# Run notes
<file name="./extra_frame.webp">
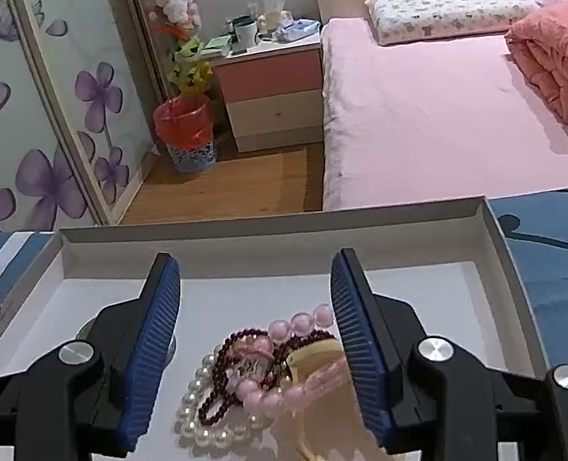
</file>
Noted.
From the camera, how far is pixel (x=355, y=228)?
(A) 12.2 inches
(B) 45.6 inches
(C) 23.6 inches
(A)
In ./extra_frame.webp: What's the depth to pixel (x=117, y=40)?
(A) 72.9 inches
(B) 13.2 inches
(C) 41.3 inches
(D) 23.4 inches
(A)
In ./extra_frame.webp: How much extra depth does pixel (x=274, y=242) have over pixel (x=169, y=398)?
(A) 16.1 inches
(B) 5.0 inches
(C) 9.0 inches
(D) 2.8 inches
(D)
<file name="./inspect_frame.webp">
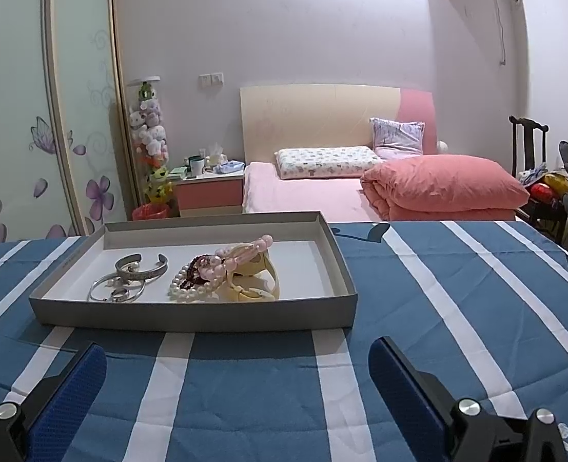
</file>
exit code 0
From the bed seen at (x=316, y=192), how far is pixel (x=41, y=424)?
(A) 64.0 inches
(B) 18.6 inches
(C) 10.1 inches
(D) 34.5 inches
(A)
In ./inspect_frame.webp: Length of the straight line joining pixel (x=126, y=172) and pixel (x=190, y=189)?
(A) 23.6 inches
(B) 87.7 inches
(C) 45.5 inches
(A)
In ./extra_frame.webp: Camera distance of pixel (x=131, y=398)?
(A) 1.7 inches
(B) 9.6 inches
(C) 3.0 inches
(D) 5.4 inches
(C)
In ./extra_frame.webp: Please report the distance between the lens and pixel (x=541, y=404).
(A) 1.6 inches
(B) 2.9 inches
(B)
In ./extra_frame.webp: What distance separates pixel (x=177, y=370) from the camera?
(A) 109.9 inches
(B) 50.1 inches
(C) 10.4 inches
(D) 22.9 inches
(C)
